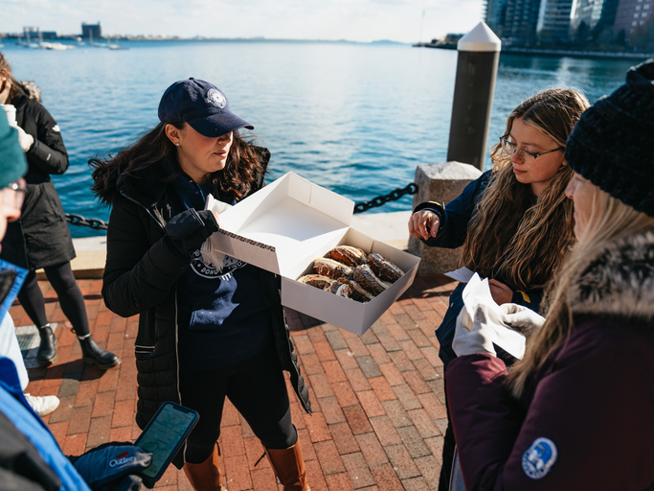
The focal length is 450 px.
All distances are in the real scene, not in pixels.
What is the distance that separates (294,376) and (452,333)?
36.5 inches

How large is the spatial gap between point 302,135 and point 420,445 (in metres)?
19.6

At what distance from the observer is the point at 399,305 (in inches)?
179

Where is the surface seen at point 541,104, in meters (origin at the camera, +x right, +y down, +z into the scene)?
(0.96, -0.63, 2.02)

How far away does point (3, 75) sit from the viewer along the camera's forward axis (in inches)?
120

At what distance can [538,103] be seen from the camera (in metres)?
2.03

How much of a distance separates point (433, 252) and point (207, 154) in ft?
11.2

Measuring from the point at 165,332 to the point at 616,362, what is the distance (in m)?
1.75

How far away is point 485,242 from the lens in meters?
2.25

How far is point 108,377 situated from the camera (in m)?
3.53

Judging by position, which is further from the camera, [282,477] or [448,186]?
[448,186]

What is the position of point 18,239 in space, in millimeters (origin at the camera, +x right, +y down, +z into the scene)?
(-2208, -45, 3149)

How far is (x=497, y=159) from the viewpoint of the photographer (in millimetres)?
2465

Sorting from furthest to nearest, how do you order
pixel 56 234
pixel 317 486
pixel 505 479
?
pixel 56 234 → pixel 317 486 → pixel 505 479

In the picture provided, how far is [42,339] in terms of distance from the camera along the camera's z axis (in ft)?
11.9

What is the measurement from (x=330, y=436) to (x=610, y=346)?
2.45 meters

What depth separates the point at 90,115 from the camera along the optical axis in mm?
23782

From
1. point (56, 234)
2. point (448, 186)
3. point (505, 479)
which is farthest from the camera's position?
point (448, 186)

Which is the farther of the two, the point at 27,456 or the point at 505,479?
the point at 505,479

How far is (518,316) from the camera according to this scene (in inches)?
62.9

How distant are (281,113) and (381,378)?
969 inches

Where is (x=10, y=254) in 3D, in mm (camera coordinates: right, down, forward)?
(-2260, 64, 3134)
